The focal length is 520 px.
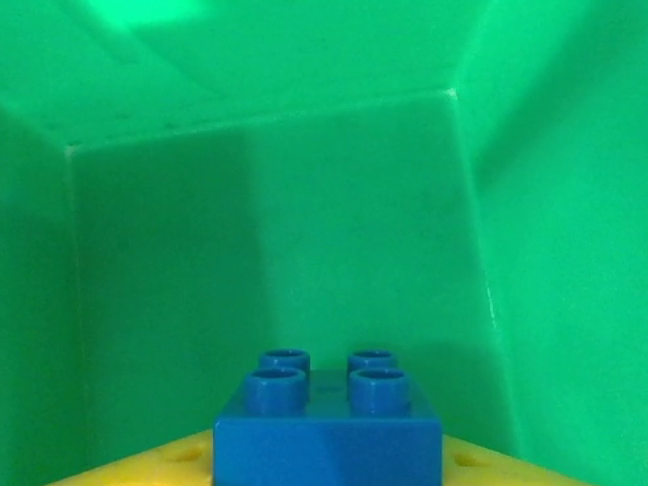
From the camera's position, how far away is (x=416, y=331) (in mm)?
122

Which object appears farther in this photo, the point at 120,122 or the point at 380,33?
the point at 120,122

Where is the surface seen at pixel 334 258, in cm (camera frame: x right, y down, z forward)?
(0.3, 0.4, 12.6)

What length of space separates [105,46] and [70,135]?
4.1 centimetres

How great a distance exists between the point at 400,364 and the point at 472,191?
4.5cm

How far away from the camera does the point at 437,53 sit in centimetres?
10.9

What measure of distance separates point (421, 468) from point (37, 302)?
0.088 meters

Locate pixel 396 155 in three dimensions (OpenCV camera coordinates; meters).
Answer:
(0.018, -0.022, 0.129)

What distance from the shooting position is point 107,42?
0.299 feet

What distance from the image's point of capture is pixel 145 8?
8.4 cm

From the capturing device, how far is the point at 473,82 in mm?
112

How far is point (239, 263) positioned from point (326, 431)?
66mm

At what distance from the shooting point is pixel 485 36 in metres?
0.101

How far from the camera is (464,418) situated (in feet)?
0.384

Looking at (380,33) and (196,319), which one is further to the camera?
(196,319)

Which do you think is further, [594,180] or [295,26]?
[295,26]

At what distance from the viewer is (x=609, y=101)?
0.210 feet

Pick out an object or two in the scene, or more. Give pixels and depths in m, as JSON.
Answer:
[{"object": "blue lego", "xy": [326, 466], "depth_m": 0.067}]
